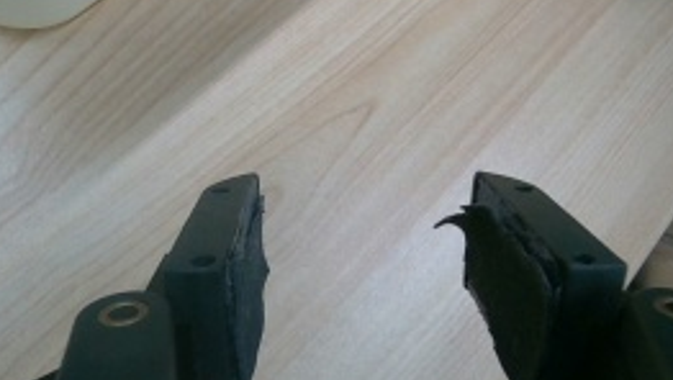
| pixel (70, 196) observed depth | 17 centimetres |
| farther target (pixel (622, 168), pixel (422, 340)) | pixel (622, 168) |
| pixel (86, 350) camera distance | 7 centimetres |
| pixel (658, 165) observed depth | 25 centimetres |
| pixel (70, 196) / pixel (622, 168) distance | 22 centimetres |
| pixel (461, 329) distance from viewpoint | 20 centimetres |
